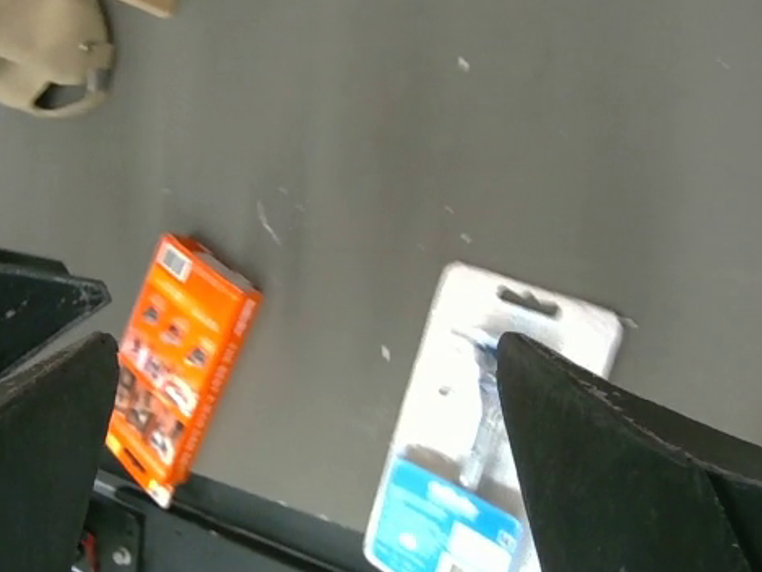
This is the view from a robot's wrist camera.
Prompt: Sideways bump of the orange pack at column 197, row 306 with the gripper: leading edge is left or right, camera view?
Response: left

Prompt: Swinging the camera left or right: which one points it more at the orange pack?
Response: left

